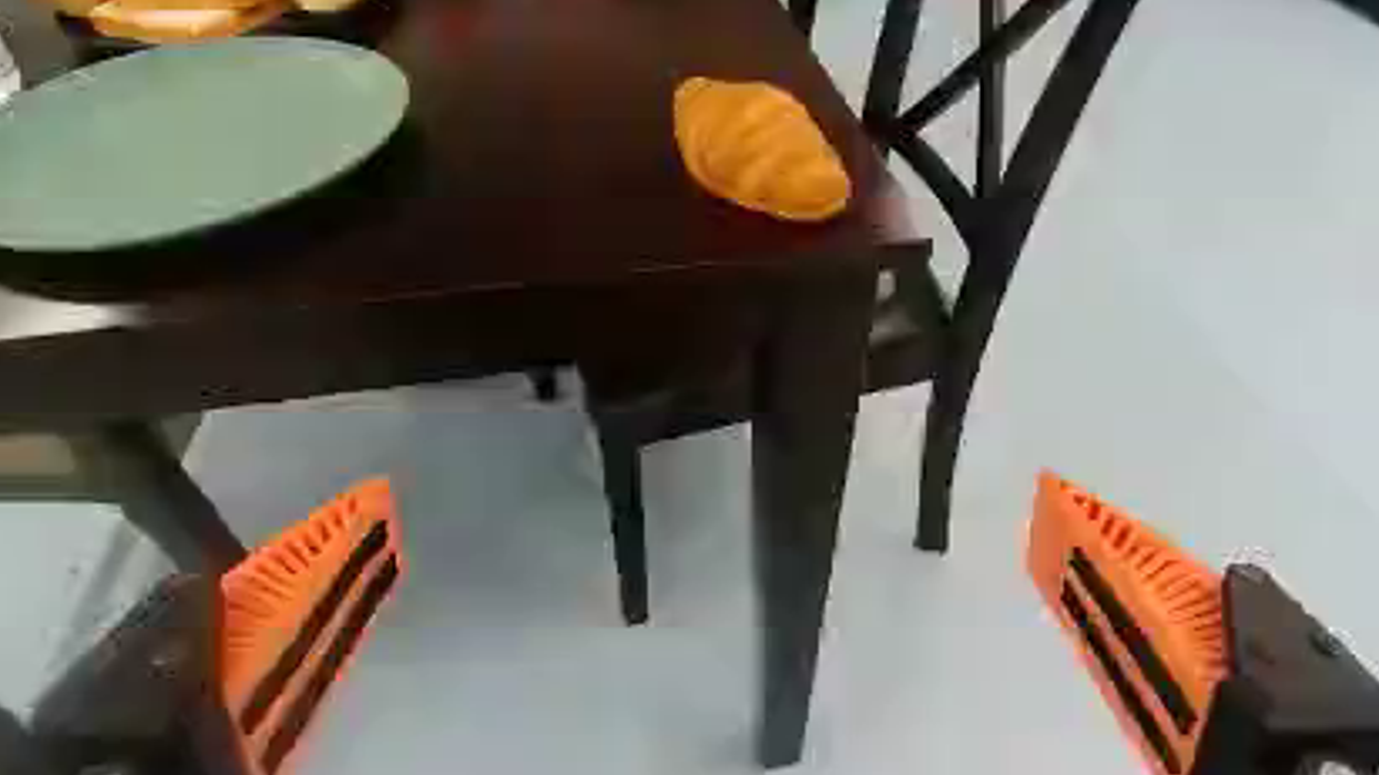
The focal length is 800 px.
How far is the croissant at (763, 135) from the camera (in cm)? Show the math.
Physical size ~ 6.8 cm
Endpoints: (756, 209), (769, 86)
Apparent size = sqrt((769 - 756)**2 + (209 - 86)**2) = 124 px
Depth = focal length * physical size / apparent size = 800 * 6.8 / 124 = 43.9 cm
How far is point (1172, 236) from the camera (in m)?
1.638
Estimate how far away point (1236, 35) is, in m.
2.444
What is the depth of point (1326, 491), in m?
1.152
